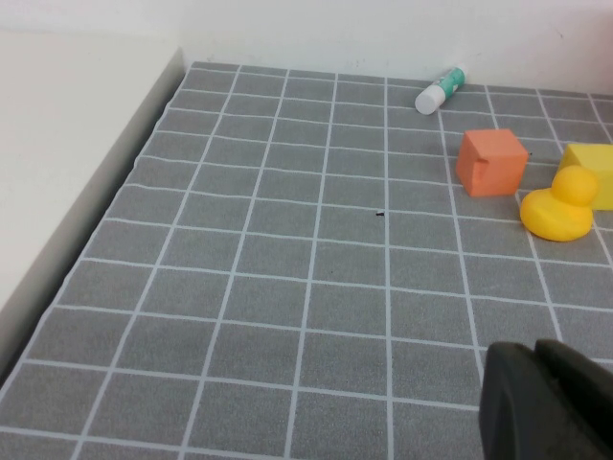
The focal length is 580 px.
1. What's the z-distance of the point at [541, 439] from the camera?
3.0 inches
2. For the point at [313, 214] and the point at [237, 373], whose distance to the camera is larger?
the point at [313, 214]
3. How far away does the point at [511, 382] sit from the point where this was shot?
3.6 inches
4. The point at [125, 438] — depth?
11.3 inches
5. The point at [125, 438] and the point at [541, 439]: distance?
9.9 inches
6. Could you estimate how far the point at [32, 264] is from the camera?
14.1 inches
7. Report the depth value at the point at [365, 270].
14.8 inches
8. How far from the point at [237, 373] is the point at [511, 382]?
9.4 inches
